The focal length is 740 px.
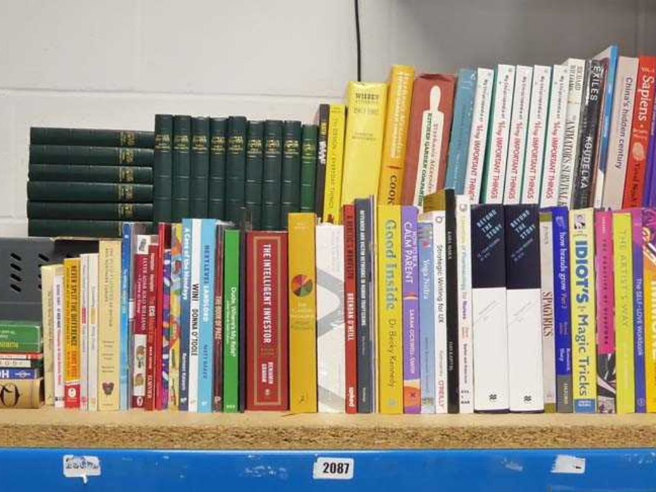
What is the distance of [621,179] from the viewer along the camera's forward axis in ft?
3.28

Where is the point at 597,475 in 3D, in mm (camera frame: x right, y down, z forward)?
(292, 249, 812)

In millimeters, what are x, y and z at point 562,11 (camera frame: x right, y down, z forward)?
(407, -408, 1300)

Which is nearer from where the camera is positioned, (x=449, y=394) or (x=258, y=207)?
(x=449, y=394)

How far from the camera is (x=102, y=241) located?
864 millimetres

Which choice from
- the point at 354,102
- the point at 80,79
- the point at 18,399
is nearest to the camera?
the point at 18,399

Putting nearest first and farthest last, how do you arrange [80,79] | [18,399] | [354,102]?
[18,399], [354,102], [80,79]

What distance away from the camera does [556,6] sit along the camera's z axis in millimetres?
1300

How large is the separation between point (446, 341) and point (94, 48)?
0.78 metres

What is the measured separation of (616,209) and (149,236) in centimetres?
61

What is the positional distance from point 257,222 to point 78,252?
25cm

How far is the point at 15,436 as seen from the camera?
2.57ft

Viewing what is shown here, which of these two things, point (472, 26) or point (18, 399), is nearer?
point (18, 399)

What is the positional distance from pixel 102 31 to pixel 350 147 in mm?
517

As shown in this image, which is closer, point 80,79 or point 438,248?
point 438,248

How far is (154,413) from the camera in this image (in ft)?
2.77

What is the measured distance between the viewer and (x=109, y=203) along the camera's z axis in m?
1.04

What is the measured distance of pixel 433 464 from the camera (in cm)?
80

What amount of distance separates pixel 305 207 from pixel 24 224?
52cm

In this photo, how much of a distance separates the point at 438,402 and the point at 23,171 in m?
0.80

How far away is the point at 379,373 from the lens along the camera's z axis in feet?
2.84

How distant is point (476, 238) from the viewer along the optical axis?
2.87 feet

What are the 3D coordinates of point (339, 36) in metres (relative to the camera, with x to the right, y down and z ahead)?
(0.02, -0.36, 1.26)
